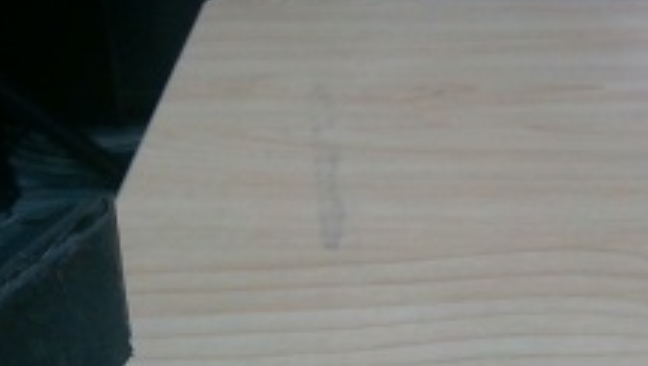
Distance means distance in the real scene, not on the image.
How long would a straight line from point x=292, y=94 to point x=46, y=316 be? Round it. The segment joining point x=292, y=94 and point x=46, y=316 has a length of 11 inches.
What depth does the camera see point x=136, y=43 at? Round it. Measured from the camera, point x=136, y=43 is 57 inches away.
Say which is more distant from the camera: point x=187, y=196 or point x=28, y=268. Between point x=28, y=268 and point x=187, y=196, the one that lies farther from the camera is point x=187, y=196.
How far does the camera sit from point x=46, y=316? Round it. The estimated depth of point x=46, y=316 from the camera is 3 inches.
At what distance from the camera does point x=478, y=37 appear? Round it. From the look of it, point x=478, y=37 is 17 inches from the camera.
